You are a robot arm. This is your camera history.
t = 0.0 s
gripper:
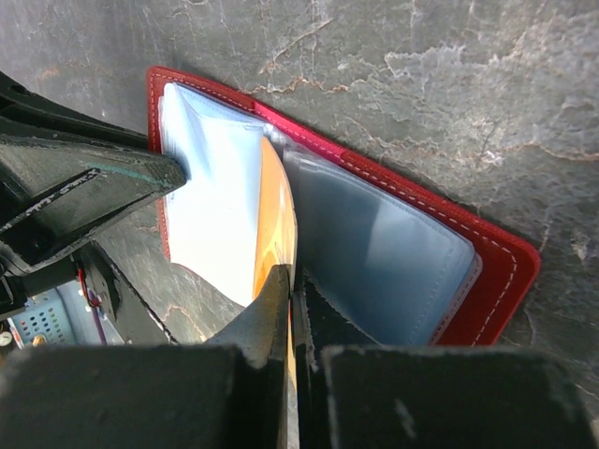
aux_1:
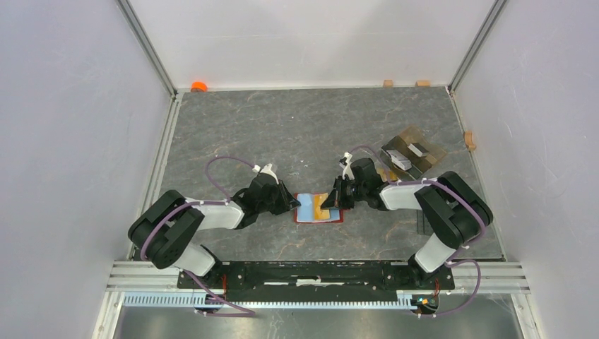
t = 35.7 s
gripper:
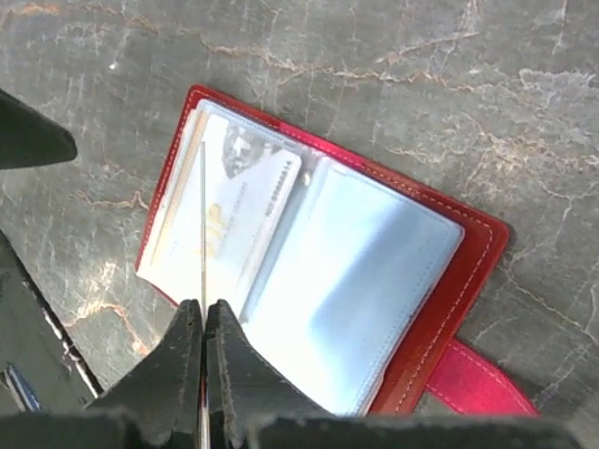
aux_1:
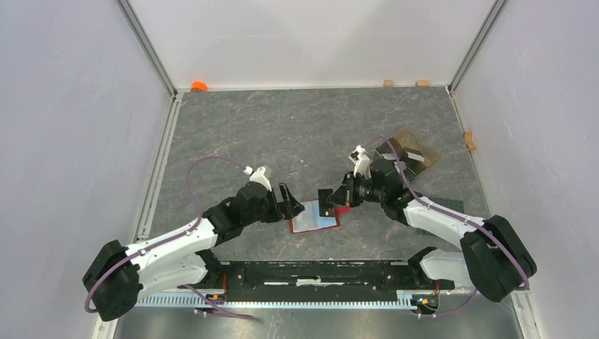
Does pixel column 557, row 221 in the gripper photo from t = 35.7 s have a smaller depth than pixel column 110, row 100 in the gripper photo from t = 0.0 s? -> yep
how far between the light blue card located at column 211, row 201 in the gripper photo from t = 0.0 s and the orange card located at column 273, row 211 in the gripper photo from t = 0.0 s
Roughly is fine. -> ~5 centimetres
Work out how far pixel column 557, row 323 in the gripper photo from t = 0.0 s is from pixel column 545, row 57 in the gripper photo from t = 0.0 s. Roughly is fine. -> ~6 centimetres
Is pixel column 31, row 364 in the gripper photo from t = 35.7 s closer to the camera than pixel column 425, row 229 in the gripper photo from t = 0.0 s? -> nope
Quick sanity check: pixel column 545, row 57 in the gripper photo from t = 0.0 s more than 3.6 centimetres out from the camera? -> yep
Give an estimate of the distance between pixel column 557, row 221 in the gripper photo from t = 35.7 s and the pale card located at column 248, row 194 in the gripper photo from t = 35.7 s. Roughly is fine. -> ~11 centimetres
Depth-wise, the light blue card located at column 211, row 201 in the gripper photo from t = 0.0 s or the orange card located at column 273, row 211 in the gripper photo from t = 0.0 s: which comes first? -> the orange card
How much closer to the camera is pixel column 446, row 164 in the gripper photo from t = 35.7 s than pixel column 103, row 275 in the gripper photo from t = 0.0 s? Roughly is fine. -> 19 centimetres
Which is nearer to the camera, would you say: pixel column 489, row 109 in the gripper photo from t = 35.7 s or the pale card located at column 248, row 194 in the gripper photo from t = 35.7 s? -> pixel column 489, row 109 in the gripper photo from t = 35.7 s
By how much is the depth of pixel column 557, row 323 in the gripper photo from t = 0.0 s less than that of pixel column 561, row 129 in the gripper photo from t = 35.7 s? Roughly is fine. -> 9 centimetres
